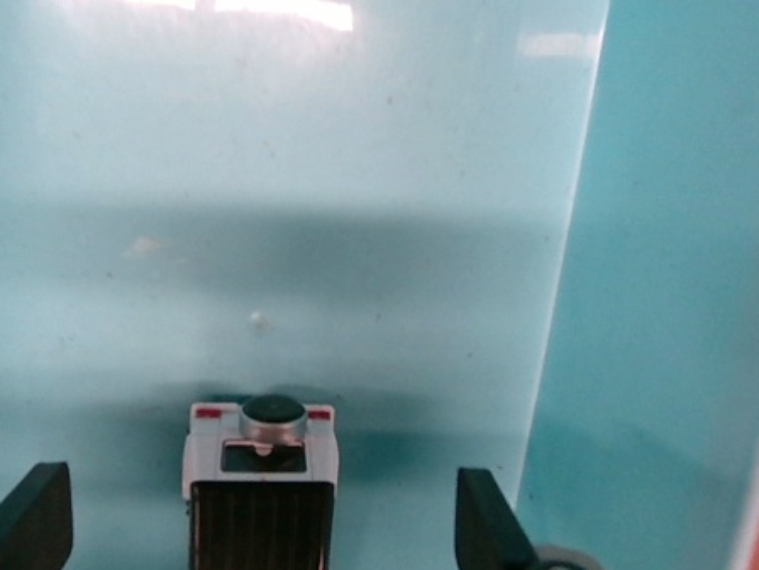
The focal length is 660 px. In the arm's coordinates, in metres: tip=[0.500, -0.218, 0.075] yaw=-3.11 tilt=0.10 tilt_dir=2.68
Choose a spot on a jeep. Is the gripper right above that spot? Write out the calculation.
Jeep: at (260, 513)
Where the gripper would land: (265, 414)
Offset right in the image: about -0.003 m
Offset up in the image: about -0.022 m
Image right, in the arm's axes = (cos(yaw), sin(yaw)) = (cos(-3.11), sin(-3.11)) = (-1.000, -0.032)
Image up, in the arm's axes = (-sin(yaw), cos(yaw)) = (0.032, -1.000)
Move = offset right * image right + offset up * image up = -0.003 * (-1.000, -0.032) + (-0.022) * (0.032, -1.000) = (0.002, 0.022) m
New position = tip + move = (0.500, -0.218) + (0.002, 0.022) = (0.502, -0.196) m
Length of the move = sqrt(0.002^2 + 0.022^2) = 0.022 m
Lined up (within 0.02 m)? 0.022 >= 0.02, so no
